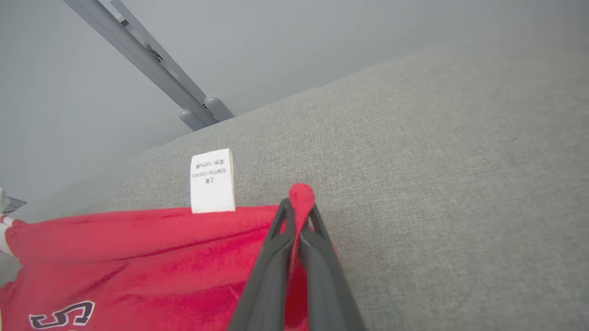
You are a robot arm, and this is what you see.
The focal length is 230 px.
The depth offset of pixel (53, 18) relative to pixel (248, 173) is 0.152 m.
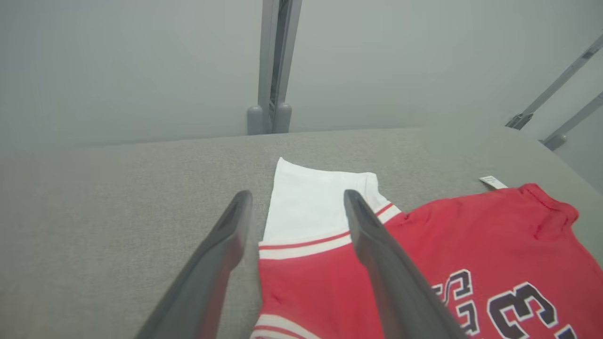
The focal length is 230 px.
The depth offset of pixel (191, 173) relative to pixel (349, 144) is -0.096 m.
